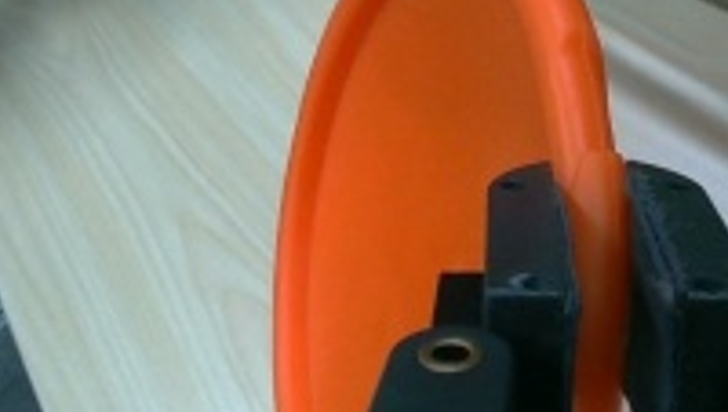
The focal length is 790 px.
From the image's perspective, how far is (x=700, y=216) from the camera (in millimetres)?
84

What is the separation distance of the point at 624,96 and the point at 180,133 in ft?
0.59

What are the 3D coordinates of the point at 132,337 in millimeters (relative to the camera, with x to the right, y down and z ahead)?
(-75, 43, 283)

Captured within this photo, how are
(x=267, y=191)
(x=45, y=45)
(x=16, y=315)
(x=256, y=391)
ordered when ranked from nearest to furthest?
(x=256, y=391) → (x=267, y=191) → (x=16, y=315) → (x=45, y=45)

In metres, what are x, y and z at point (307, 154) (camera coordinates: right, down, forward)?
(-0.015, -0.015, 0.230)

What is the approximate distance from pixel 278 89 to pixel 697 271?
0.26 m

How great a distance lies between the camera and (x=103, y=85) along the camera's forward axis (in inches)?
14.87

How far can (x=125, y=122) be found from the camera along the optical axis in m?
0.35

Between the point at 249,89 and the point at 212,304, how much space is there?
0.10 meters

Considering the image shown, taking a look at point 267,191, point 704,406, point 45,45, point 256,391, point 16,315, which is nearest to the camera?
point 704,406

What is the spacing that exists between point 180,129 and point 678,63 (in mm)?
198

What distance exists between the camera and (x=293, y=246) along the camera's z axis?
9.22 inches

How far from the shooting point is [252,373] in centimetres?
25.2

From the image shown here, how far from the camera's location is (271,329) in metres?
0.26

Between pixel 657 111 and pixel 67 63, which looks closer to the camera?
pixel 657 111

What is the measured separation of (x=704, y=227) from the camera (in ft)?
0.27

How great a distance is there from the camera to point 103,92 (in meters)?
0.37

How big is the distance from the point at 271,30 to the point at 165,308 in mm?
128

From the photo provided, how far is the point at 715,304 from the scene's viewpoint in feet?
0.23

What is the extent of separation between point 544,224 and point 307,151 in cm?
15.0

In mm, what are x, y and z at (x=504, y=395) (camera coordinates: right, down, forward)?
(11, 15, 64)

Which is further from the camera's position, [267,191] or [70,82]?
[70,82]

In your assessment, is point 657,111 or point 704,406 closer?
point 704,406
